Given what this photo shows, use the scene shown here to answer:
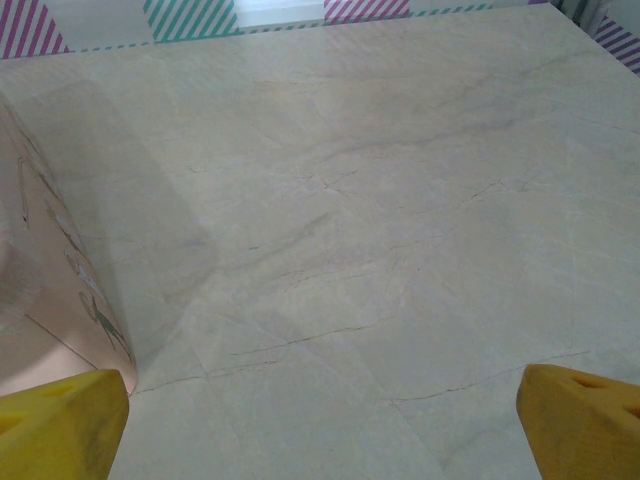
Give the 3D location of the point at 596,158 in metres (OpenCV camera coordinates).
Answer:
(0.168, -0.050, 0.233)

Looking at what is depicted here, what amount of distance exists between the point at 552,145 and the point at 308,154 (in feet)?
0.500

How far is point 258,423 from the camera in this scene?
5.93 inches

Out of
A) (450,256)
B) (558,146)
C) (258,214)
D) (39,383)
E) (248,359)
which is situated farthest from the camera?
(558,146)

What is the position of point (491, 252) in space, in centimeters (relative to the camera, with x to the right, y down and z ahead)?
(8.7, 0.6, 19.4)

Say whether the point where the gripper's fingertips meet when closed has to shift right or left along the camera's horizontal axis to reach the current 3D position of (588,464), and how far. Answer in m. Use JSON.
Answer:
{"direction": "right", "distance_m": 0.048}

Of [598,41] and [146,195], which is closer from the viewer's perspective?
[146,195]

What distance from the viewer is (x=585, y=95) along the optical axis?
275 mm

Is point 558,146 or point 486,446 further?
point 558,146

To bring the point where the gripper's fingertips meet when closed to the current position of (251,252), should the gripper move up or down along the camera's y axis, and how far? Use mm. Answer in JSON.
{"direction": "up", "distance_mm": 29}

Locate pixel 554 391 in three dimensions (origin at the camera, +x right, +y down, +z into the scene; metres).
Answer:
(0.049, 0.031, 0.080)

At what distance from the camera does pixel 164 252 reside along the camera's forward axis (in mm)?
208

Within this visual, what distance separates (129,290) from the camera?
19.3cm

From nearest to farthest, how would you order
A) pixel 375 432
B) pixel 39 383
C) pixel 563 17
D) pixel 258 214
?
1. pixel 39 383
2. pixel 375 432
3. pixel 258 214
4. pixel 563 17

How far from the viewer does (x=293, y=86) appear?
305 millimetres

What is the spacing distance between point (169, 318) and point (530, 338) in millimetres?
160

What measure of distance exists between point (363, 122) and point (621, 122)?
0.546 ft

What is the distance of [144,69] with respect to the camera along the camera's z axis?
0.342 m

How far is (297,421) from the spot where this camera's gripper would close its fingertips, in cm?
6.7

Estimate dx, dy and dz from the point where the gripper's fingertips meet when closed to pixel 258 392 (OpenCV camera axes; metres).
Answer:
(-0.024, 0.026, 0.065)

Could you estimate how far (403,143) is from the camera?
25.2 centimetres

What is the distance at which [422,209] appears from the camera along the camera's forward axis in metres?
0.215

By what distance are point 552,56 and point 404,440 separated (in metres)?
0.319

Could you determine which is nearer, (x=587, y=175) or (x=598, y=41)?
(x=587, y=175)

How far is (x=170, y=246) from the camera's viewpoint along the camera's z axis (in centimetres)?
21.0

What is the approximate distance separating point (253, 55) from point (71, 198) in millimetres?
197

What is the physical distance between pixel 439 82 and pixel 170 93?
0.210 m
